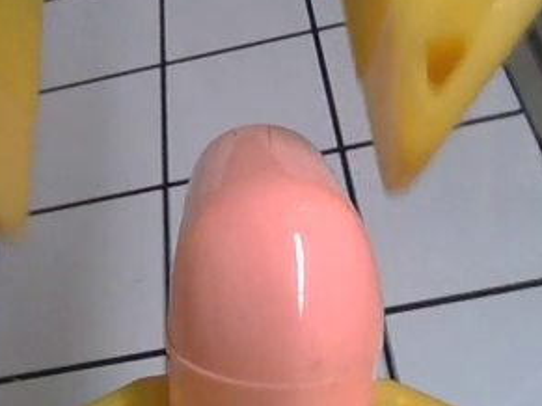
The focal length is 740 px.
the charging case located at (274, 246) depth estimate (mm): 67
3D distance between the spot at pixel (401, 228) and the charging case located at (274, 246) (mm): 309
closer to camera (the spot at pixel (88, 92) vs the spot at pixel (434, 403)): spot at pixel (434, 403)
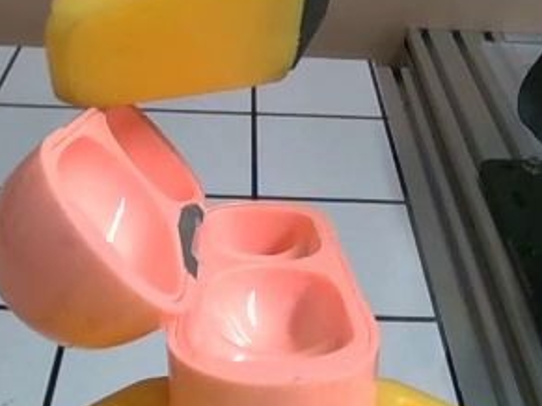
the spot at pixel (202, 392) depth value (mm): 68
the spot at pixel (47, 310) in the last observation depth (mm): 76
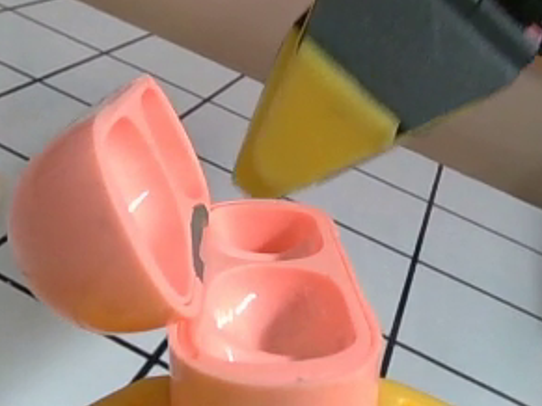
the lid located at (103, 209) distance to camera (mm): 67
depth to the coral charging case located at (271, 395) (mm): 66
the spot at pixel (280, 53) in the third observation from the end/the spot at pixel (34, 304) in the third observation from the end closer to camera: spot at pixel (34, 304) in the third observation from the end
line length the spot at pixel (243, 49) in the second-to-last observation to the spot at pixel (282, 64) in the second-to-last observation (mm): 9
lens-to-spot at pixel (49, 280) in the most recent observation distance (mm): 73
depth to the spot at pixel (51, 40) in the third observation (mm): 611
